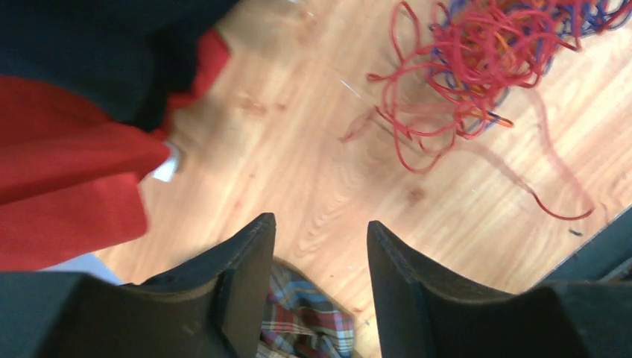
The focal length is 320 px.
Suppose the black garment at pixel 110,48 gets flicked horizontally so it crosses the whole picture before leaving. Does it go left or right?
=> right
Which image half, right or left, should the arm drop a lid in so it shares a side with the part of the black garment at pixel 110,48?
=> left
